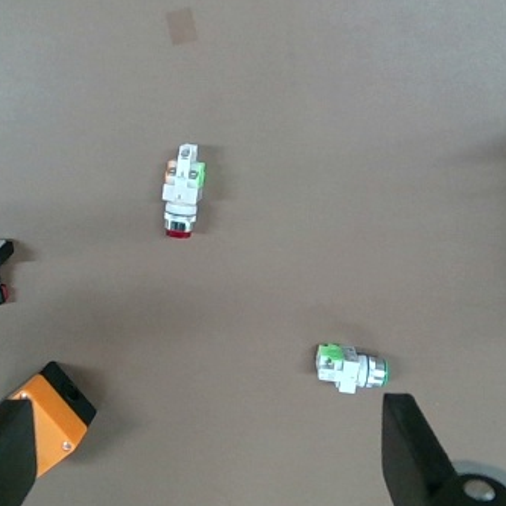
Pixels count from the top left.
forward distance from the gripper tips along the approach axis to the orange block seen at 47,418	340 millimeters
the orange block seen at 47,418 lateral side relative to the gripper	Left
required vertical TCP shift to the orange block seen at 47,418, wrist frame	173 millimeters down
